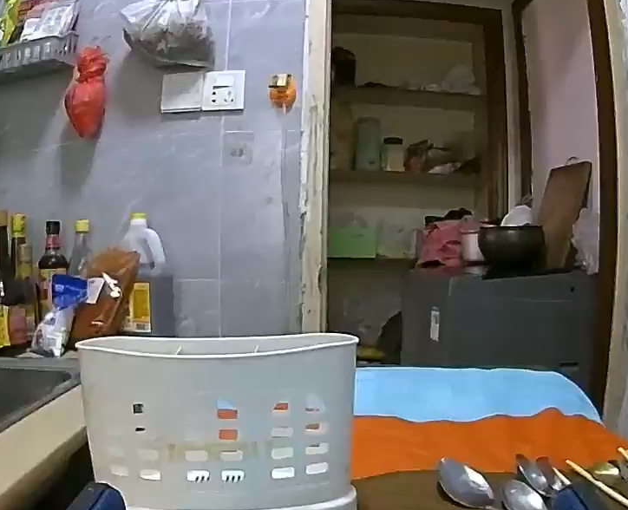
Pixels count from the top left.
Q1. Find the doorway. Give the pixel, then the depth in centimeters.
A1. <461, 120>, 240.0 cm

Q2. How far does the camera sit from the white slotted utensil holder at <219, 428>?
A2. I'd say 30.6 cm.

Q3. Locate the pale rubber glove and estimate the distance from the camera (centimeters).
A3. I don't see the pale rubber glove anywhere in the frame.

